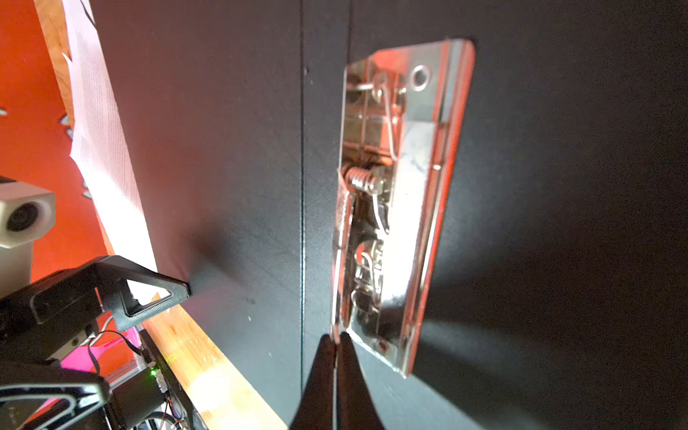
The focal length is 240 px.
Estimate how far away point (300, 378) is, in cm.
13.8
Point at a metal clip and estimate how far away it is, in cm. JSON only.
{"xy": [407, 87], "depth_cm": 6.5}
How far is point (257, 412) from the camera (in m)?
0.197
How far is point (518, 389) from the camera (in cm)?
6.7
